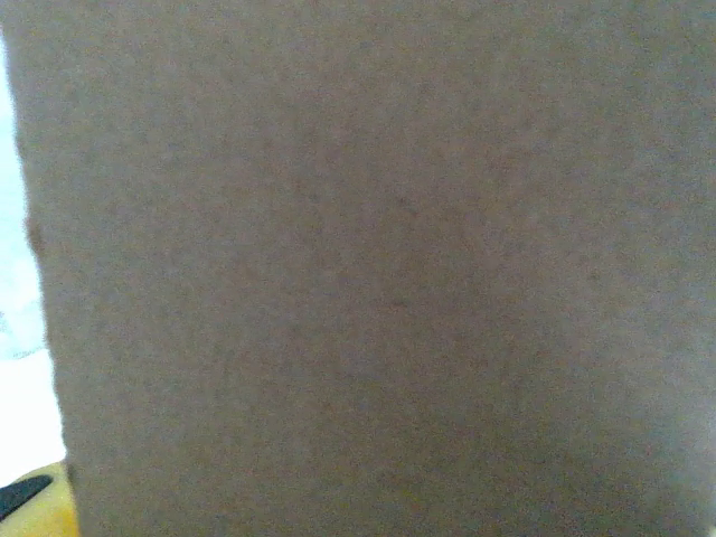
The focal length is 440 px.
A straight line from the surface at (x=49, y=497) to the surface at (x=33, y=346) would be six inches long.
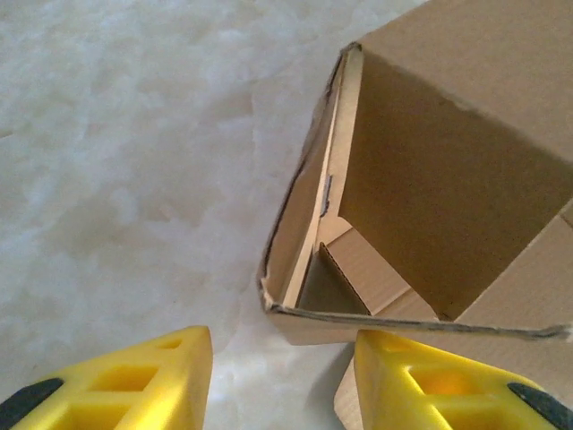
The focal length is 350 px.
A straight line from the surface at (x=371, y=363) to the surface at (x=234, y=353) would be five inches long.
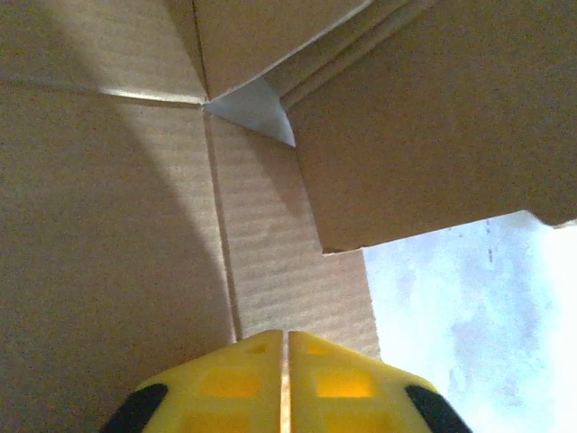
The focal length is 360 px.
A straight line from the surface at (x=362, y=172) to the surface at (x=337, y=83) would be one inch long.
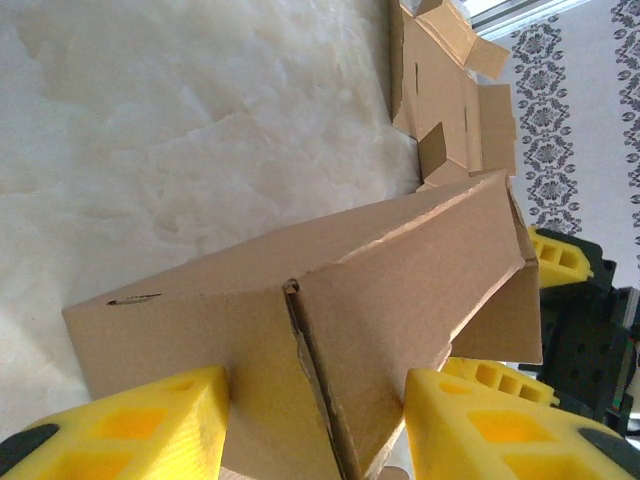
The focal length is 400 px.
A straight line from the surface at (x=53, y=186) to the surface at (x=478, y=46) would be twenty-three inches long.
